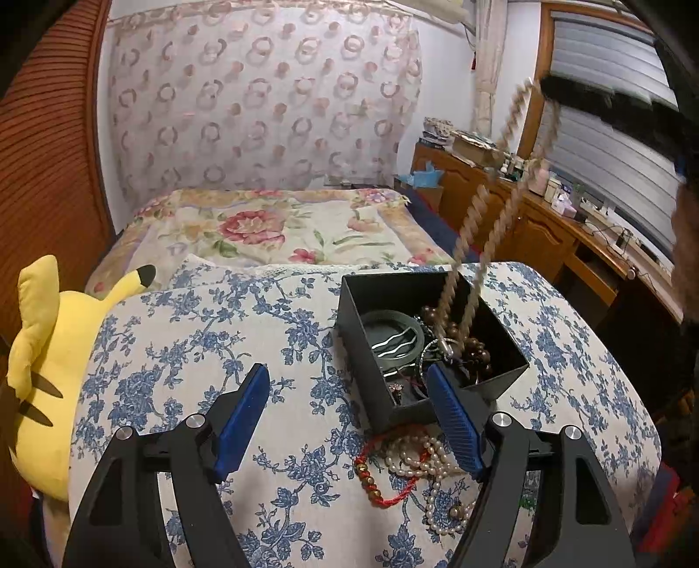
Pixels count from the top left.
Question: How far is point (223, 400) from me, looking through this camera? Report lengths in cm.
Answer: 8.1cm

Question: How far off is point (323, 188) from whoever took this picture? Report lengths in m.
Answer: 2.004m

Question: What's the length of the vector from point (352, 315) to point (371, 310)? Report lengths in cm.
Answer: 6.0cm

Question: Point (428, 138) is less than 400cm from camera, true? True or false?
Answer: true

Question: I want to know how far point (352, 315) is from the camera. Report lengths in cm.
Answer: 20.8cm

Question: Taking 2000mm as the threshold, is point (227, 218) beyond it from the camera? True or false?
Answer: false

